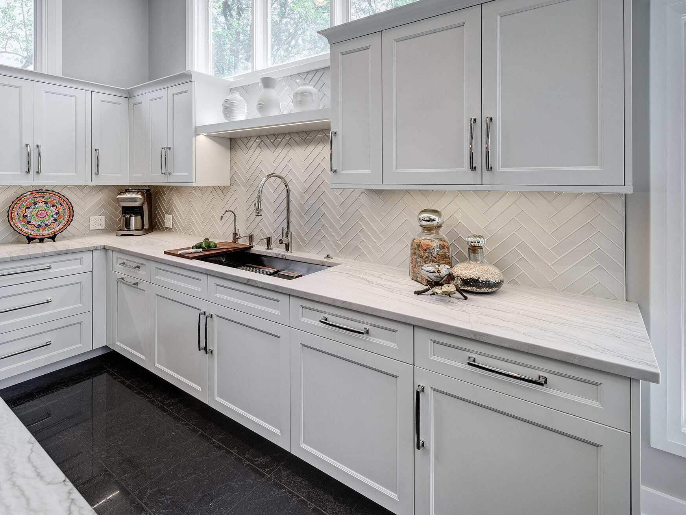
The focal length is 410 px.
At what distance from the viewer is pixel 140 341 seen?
2917mm

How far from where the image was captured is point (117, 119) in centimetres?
346

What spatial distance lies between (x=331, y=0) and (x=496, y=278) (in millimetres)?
2043

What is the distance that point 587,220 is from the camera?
69.4 inches

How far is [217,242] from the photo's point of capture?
3120 mm

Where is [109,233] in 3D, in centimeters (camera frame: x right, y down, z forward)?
(-220, -23, 382)

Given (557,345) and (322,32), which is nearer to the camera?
(557,345)

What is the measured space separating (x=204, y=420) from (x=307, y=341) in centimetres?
106

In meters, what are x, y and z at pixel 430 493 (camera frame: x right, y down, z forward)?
(0.32, 0.88, 1.53)

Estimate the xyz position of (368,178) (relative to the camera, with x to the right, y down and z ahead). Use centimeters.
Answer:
(13, -39, 205)

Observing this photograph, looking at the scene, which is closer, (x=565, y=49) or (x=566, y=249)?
(x=565, y=49)

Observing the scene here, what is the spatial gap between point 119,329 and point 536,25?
323cm

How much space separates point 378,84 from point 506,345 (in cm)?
133

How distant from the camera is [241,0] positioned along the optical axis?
3.22m

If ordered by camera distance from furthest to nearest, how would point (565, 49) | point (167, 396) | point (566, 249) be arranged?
point (167, 396) > point (566, 249) > point (565, 49)

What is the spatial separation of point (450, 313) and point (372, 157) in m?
0.89

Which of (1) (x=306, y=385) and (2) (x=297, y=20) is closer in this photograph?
(1) (x=306, y=385)

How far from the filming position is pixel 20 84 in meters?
2.89

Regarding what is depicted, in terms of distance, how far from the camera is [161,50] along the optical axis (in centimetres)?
379

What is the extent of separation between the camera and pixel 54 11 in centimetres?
326

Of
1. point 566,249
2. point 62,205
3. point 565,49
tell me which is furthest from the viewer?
point 62,205

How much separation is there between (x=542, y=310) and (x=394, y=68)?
124cm

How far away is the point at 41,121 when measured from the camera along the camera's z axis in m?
3.03
